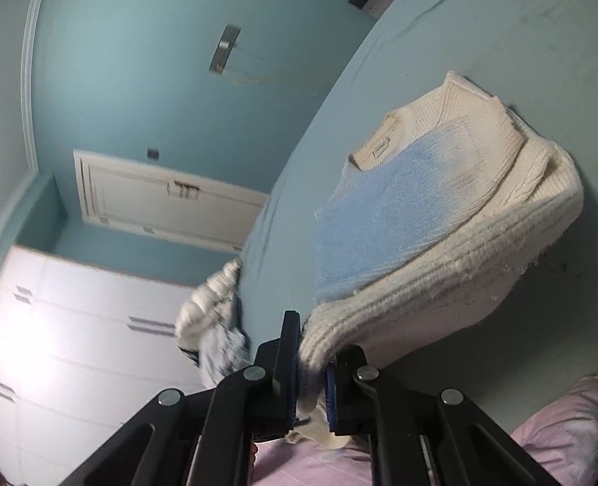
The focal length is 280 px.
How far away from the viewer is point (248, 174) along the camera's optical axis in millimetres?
2034

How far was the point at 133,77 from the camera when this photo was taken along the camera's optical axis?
124.9cm

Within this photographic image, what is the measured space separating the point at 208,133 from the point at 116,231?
1.449m

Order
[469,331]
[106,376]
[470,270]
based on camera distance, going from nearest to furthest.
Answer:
[470,270]
[469,331]
[106,376]

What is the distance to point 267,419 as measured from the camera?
68 millimetres

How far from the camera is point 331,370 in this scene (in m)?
0.088

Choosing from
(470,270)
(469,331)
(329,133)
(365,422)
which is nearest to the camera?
(365,422)

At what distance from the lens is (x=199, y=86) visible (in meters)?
1.430

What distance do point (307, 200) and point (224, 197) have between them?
156.3 centimetres

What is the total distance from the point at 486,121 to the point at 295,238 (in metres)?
0.585

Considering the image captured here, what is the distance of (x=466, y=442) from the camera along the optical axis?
0.151 ft

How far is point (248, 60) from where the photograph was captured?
1357 millimetres

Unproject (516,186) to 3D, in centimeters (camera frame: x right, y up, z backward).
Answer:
(25.3, 6.9, -24.2)

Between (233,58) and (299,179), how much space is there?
1086mm

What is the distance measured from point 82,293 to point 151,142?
116.9 cm

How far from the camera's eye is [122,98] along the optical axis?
4.391 feet

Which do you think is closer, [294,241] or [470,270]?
[470,270]

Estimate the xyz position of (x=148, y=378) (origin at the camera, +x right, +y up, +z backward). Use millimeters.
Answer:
(-972, -852, -1409)

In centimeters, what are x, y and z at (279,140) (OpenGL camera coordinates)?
(-14.1, 71.8, -183.4)

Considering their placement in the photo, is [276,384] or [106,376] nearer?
[276,384]

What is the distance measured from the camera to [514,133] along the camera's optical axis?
24.7 centimetres

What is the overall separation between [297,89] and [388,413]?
1.804 metres

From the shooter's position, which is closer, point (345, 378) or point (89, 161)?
point (345, 378)
